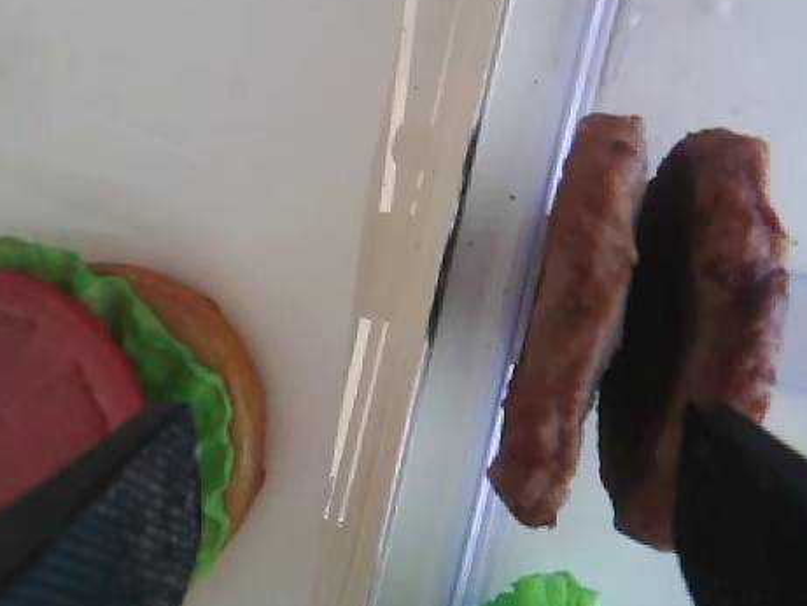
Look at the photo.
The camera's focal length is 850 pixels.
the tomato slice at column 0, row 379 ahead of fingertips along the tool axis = 9 centimeters.
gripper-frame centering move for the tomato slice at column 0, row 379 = Left by 11 centimeters, down by 4 centimeters.
